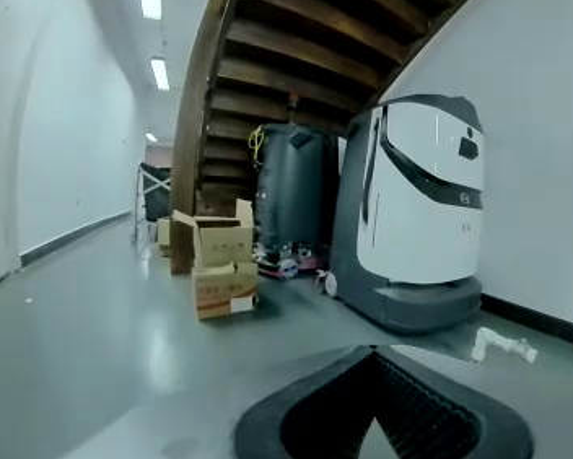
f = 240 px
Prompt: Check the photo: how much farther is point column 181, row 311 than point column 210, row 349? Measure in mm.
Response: About 286 millimeters

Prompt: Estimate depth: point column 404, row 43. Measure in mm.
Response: About 1380 millimeters

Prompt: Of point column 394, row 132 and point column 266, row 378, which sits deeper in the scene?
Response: Point column 394, row 132

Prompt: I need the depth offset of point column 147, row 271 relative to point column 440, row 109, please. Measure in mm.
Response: About 974 millimeters

